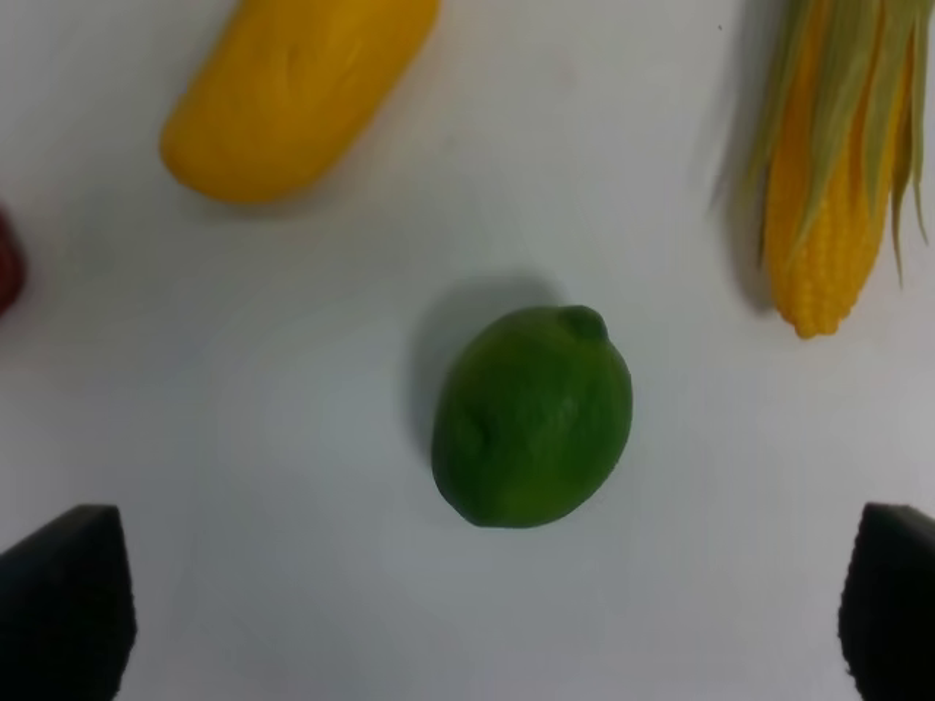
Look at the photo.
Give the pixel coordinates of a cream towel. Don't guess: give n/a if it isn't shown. n/a
